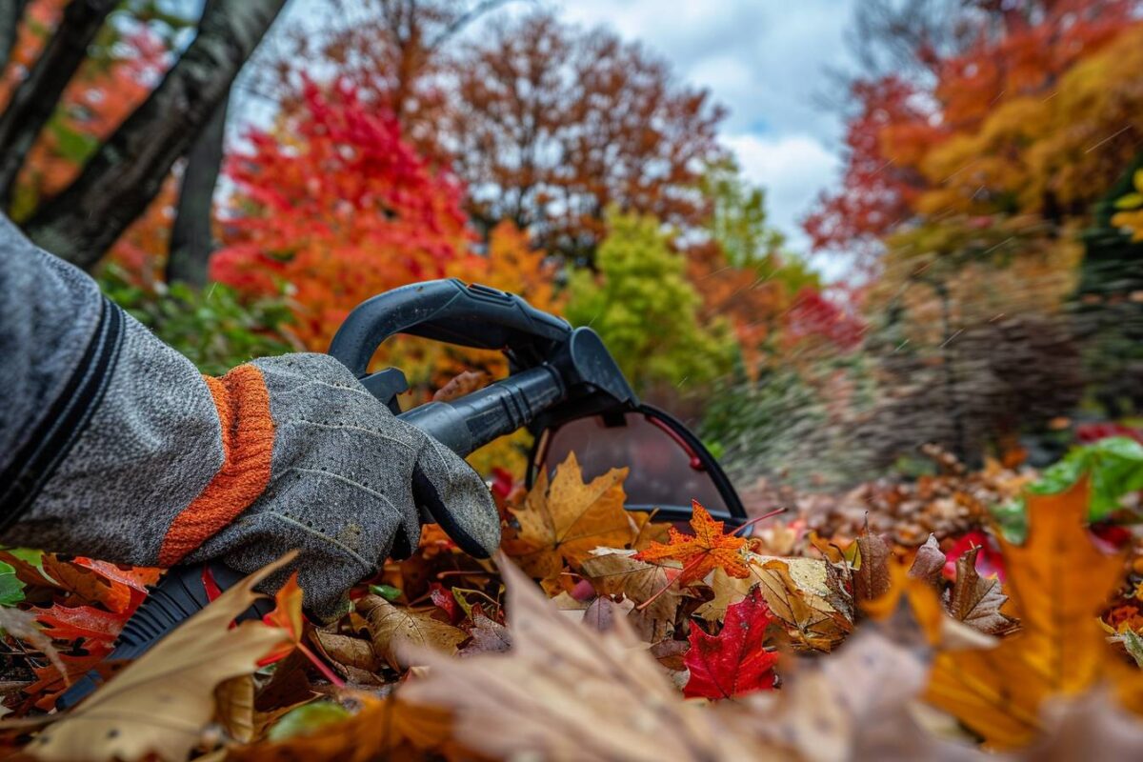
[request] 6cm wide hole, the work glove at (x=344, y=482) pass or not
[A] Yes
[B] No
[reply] B
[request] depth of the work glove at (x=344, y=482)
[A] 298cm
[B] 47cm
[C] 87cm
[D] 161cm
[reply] B
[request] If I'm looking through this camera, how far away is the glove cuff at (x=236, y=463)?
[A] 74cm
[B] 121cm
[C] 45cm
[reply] C
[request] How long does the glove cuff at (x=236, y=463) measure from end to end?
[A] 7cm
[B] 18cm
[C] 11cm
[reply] C
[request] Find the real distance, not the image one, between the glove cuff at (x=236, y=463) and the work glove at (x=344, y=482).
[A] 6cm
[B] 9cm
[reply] A
